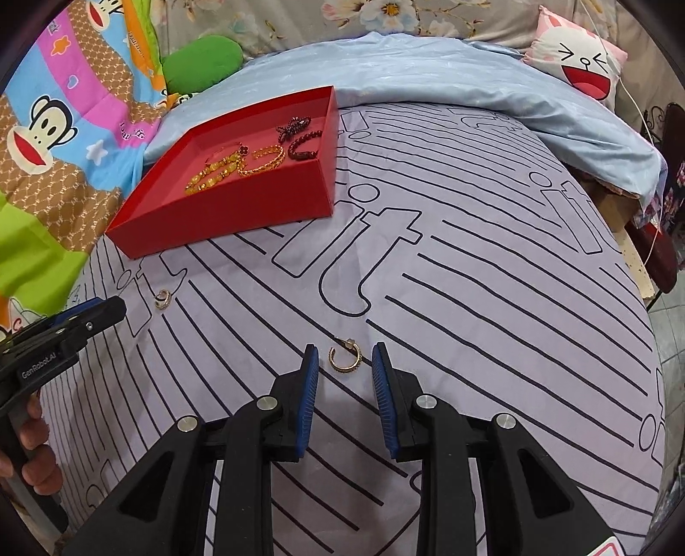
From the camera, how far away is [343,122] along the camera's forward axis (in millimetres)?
300

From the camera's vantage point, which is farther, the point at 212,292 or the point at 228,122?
the point at 228,122

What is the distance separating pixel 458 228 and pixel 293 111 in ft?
0.975

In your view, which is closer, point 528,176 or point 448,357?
point 448,357

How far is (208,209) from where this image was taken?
180 millimetres

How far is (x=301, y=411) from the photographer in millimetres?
77

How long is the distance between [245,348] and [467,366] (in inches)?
4.99

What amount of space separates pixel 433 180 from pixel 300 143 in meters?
0.169

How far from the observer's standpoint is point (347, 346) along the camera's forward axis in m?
0.141

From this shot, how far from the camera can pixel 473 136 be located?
24.3cm

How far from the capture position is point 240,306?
169 millimetres

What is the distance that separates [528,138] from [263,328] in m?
0.374

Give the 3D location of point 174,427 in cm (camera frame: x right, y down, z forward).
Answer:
(-5.2, 4.2, 6.0)

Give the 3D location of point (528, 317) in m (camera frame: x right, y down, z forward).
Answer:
(0.108, 0.018, 0.127)

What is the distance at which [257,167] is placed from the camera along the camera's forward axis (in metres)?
0.269

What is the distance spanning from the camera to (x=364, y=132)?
0.273 meters

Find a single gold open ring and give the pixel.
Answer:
[344,358]

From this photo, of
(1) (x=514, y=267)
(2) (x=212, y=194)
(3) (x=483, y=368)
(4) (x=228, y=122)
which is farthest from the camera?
(4) (x=228, y=122)
